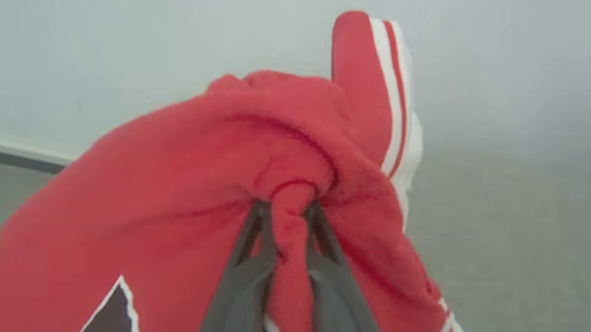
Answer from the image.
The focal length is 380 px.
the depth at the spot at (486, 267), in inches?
8.2 in.
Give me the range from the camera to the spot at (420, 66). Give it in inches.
The depth is 16.5 in.
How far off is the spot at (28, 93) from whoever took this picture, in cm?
Depth: 54.2 cm.
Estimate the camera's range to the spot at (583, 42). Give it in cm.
About 37.6 cm.
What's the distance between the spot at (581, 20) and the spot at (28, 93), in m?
Just about 0.693 m.
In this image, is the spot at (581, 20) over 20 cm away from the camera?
yes
